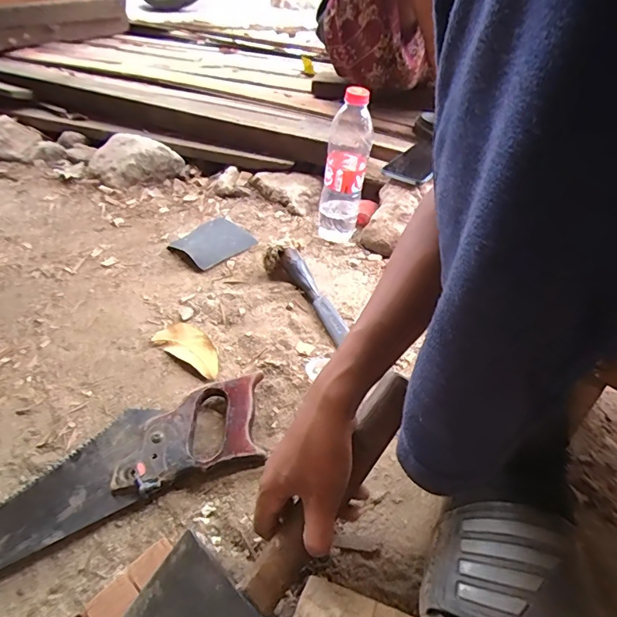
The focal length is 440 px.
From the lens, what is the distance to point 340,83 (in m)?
1.16

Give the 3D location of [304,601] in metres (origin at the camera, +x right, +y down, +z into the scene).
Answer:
(-0.003, 0.207, 0.314)

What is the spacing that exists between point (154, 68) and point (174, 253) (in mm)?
965

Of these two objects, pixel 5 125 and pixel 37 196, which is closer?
pixel 37 196

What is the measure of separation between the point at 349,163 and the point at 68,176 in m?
0.57

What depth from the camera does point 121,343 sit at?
55.6 cm

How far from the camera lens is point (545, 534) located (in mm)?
289

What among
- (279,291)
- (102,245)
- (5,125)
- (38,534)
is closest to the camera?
(38,534)

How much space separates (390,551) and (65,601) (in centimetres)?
27.0

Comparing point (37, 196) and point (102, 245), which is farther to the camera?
point (37, 196)

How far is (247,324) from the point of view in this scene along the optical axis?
57.3 centimetres

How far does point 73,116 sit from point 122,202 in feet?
1.16

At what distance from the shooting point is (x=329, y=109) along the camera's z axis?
106.6cm

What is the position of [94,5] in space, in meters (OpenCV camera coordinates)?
(-0.616, -0.875, 1.277)

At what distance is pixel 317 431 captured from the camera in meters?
0.32

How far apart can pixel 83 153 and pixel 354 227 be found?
0.62 meters

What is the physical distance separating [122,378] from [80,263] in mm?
258

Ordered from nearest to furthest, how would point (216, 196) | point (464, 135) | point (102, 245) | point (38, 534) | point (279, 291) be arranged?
point (464, 135), point (38, 534), point (279, 291), point (102, 245), point (216, 196)

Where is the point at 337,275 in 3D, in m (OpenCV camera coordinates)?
(0.043, -0.049, 0.659)

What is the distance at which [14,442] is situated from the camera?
0.46 metres

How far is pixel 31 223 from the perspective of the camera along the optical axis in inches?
29.50

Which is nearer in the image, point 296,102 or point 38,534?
point 38,534

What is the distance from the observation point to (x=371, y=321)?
0.35 meters
